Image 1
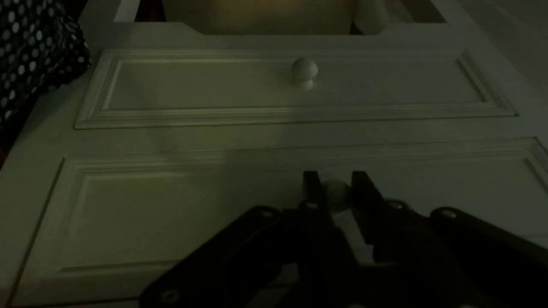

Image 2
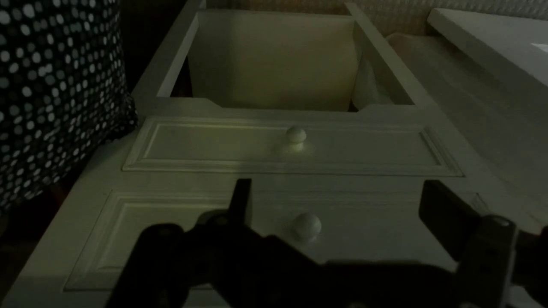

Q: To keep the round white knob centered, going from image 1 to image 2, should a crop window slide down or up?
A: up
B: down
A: B
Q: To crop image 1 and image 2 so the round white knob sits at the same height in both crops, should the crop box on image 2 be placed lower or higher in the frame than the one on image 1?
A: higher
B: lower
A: B
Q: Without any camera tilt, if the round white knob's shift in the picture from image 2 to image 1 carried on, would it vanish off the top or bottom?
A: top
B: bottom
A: A
